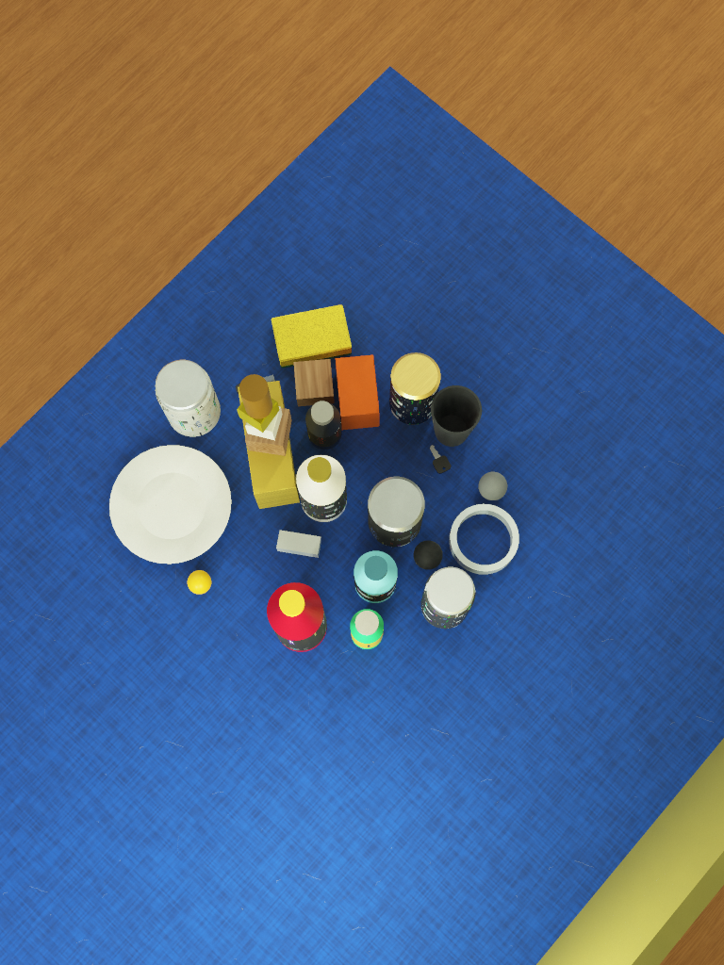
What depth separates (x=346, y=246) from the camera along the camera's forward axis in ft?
5.902

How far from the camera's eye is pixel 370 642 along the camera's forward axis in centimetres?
158.1

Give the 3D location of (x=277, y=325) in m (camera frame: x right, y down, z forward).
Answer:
(-0.119, -0.222, 1.738)

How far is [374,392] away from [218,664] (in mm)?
425

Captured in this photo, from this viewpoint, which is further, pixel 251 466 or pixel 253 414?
pixel 251 466

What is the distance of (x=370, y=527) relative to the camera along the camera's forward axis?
1.668 m

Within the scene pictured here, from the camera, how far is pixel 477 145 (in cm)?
183.7

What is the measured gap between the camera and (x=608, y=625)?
5.453ft

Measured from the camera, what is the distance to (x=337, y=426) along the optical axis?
1.656 metres

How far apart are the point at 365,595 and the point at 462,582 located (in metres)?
0.148

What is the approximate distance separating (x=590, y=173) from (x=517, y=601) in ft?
4.031

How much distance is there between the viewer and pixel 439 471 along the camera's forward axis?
1.712 m

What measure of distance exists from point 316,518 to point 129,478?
0.872 ft

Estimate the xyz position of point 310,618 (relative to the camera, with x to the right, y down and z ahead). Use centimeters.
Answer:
(-6.2, 16.6, 149.3)

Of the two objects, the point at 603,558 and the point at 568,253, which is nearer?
the point at 603,558

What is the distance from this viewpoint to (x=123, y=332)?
5.801 ft

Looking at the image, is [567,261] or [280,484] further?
[567,261]
